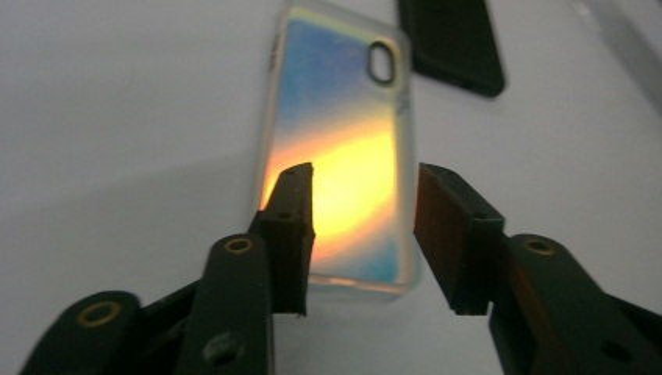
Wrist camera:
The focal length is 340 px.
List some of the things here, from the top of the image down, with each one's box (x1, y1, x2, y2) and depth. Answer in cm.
- black phone case: [398, 0, 506, 97], 21.6 cm
- iridescent phone case: [261, 2, 417, 295], 17.3 cm

